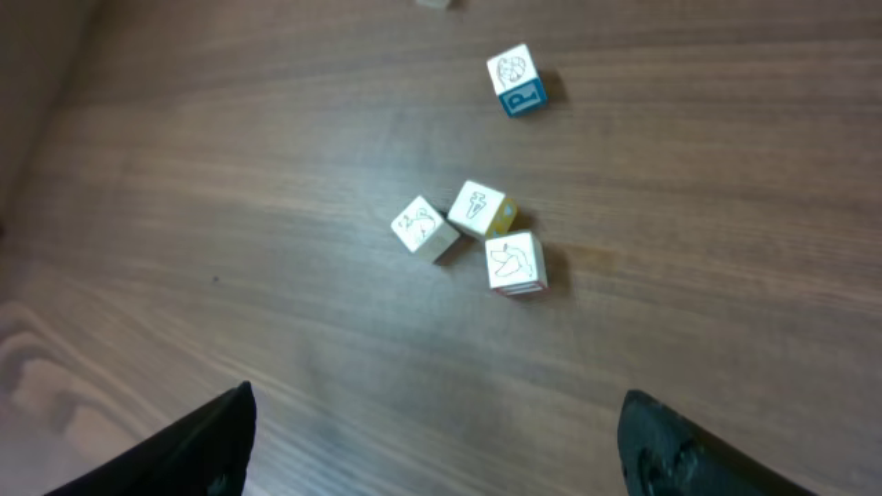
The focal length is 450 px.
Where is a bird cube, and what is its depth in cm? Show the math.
Location: (518, 87)
Opposite edges: (504, 52), (528, 111)
Span in the image = sqrt((528 - 504)**2 + (111 - 52)**2) = 64 px
Real span ~ 4.3 cm
Distance = focal length * real span / span in the image = 450 * 4.3 / 64 = 30.2 cm
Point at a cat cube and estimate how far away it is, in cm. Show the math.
Location: (516, 261)
Opposite edges: (510, 235), (519, 292)
Span in the image = sqrt((519 - 510)**2 + (292 - 235)**2) = 58 px
Real span ~ 3.5 cm
Distance = focal length * real span / span in the image = 450 * 3.5 / 58 = 27.2 cm
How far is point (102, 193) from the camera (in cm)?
53.8
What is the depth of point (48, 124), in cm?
65.0
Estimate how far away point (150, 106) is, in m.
0.542
